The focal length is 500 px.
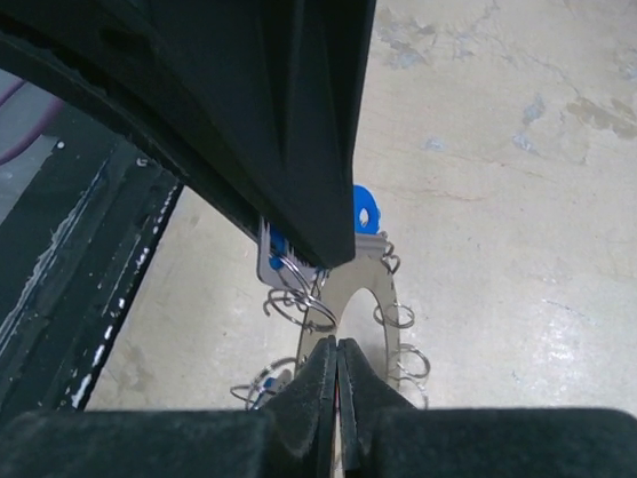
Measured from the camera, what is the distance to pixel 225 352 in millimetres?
297

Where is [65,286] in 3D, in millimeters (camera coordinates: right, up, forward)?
(-163, -31, 328)

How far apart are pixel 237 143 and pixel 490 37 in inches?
17.05

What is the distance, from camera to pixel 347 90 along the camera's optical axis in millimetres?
127

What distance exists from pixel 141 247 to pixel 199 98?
0.891ft

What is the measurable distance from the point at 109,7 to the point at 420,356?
0.822 ft

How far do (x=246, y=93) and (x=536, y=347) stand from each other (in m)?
0.245

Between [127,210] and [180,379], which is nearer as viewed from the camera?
[180,379]

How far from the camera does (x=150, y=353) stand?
300 mm

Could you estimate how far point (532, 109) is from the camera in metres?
0.399

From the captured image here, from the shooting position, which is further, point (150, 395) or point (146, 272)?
point (146, 272)

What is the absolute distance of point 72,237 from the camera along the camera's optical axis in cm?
35.0

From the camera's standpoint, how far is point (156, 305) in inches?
12.56

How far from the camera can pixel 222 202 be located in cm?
12.2

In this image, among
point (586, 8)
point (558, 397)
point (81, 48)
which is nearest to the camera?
point (81, 48)

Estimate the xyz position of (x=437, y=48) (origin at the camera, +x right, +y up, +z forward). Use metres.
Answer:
(0.110, 0.175, 0.454)

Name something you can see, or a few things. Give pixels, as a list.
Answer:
- keyring (353,287)

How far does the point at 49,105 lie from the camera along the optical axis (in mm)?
426
